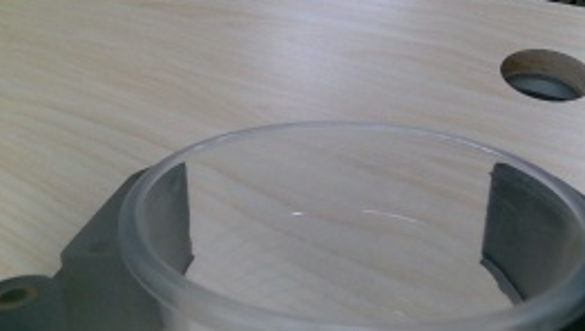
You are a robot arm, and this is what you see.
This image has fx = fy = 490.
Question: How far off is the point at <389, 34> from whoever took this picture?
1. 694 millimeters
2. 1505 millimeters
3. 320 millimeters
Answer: 3.

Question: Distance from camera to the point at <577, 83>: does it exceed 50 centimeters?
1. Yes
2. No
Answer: 2.

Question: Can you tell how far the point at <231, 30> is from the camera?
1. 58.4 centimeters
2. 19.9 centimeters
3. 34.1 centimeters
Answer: 3.

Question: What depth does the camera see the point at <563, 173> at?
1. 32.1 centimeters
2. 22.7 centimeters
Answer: 2.

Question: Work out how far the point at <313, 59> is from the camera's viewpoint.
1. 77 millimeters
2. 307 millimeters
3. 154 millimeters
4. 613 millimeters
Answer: 2.

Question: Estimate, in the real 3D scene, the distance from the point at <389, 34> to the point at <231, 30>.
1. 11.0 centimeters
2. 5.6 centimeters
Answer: 1.

